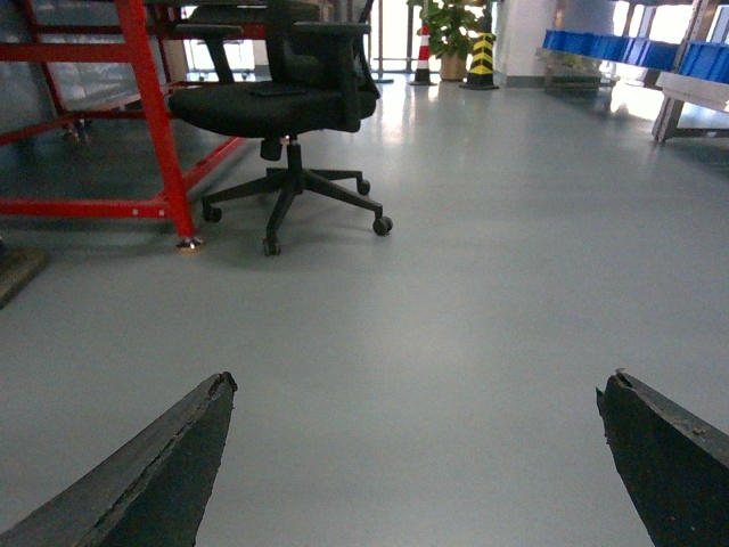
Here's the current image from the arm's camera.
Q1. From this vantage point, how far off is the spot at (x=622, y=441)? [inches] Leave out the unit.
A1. 3.6

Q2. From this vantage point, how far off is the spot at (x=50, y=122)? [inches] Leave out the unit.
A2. 95.9

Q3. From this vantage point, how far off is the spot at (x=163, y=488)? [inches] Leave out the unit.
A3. 3.0

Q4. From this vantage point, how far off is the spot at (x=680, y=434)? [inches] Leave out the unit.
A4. 3.0

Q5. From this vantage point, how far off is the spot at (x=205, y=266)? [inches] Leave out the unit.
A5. 53.2

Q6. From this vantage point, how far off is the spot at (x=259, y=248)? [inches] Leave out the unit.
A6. 56.7

